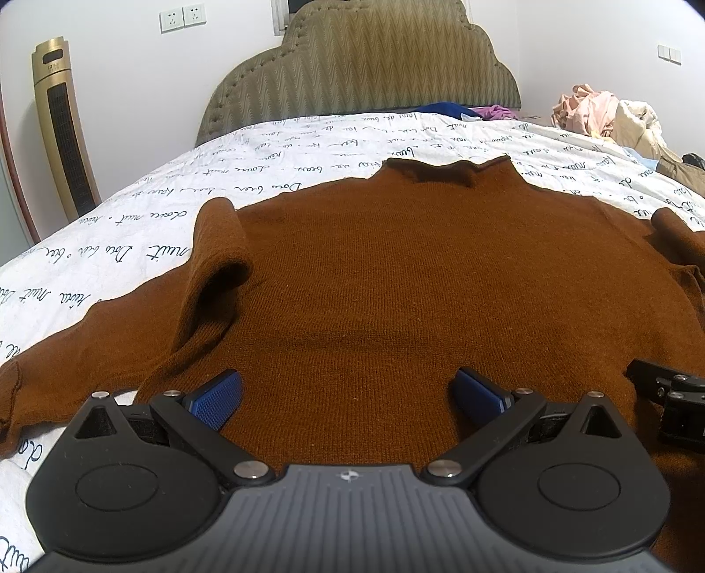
| which nearer the padded olive headboard near <366, 66> vs the brown knitted sweater near <419, 273> | The brown knitted sweater. |
| more distant: pixel <572, 130> or pixel <558, 143> | Pixel <572, 130>. |
| d_depth(pixel <202, 135>, pixel <563, 246>) | 79.5 centimeters. |
| camera distance difference pixel <422, 111> vs pixel <285, 350> | 98.3 centimeters. |
| pixel <422, 111> to the padded olive headboard near <366, 66> straight line | 35.7 centimeters. |
| camera range to pixel <562, 128> | 92.3 centimeters. |
